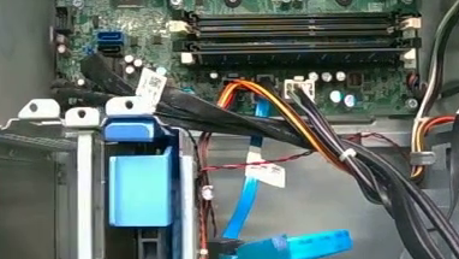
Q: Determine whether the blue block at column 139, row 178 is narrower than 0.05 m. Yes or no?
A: yes
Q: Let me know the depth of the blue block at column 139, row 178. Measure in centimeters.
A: 17.7 cm.
